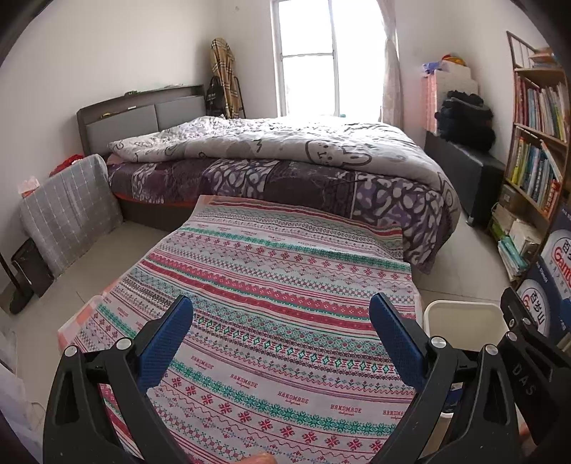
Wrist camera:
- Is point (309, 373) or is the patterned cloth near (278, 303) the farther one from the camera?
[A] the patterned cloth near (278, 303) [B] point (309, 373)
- A
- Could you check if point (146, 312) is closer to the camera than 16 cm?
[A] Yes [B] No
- B
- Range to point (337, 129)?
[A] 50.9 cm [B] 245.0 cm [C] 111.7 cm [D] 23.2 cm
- C
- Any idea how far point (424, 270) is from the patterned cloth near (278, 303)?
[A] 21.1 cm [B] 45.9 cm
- B
